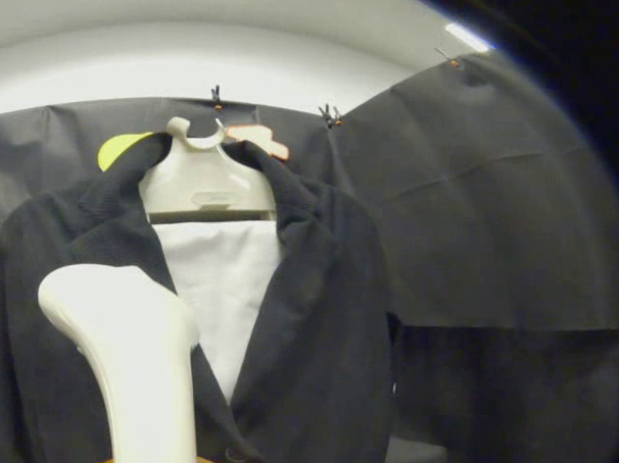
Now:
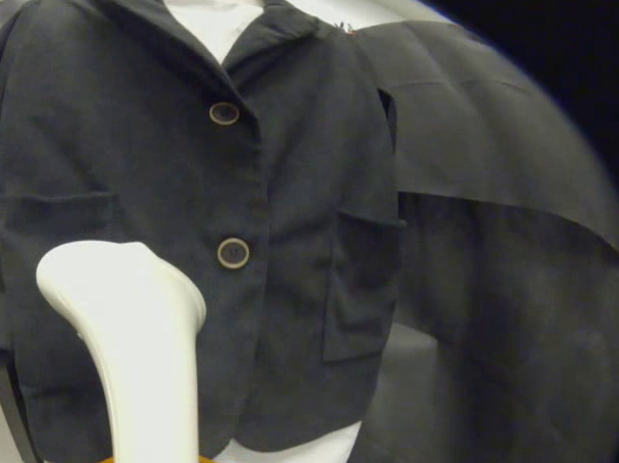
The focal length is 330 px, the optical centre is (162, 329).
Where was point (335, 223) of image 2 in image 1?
out of view
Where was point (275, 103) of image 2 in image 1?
[285, 407]
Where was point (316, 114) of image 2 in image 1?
[323, 401]
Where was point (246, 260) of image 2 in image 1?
out of view
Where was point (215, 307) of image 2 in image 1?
out of view
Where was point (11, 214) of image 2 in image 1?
out of view
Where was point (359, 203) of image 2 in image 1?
out of view
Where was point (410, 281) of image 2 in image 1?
[416, 402]
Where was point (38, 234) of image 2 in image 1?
out of view
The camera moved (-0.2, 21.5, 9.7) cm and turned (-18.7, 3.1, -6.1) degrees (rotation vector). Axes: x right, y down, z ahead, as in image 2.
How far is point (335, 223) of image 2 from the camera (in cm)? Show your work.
Match in image 1: out of view, so can't triangulate
Depth ≈ 23.2 cm
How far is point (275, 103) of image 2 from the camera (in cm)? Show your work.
Match in image 1: (285, 407)
Lens distortion: too large to triangulate
Depth ≈ 19.6 cm
